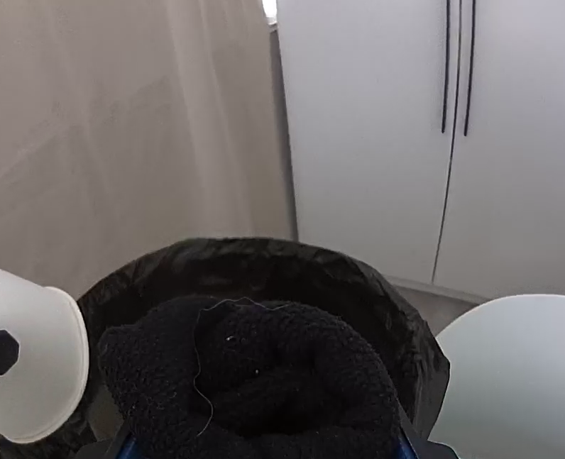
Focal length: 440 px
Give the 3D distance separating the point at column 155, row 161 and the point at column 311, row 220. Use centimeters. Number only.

79.3

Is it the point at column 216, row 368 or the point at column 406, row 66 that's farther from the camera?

point at column 406, row 66

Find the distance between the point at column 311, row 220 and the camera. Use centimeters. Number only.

151.0

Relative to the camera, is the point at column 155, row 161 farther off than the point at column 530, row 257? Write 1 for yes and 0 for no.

0

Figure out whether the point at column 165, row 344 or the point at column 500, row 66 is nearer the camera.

point at column 165, row 344

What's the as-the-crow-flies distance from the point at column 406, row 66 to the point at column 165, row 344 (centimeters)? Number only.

112.7

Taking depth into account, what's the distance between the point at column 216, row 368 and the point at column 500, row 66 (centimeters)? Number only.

111.9

